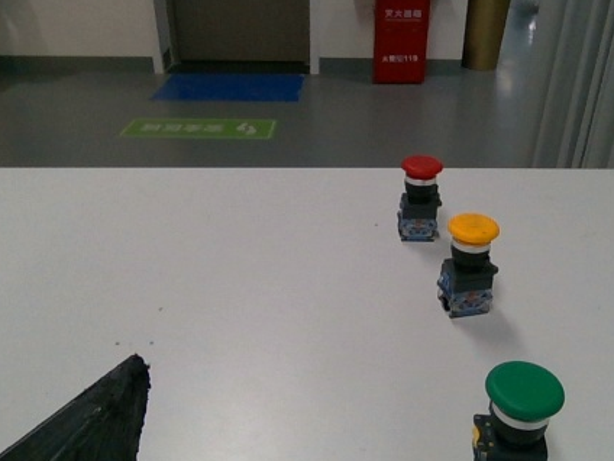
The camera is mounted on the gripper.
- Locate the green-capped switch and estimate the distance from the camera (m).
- x=516, y=431, 0.26 meters
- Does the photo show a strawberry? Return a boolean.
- False
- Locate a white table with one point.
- x=158, y=296
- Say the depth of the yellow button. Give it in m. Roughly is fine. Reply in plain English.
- I'd estimate 0.41 meters.
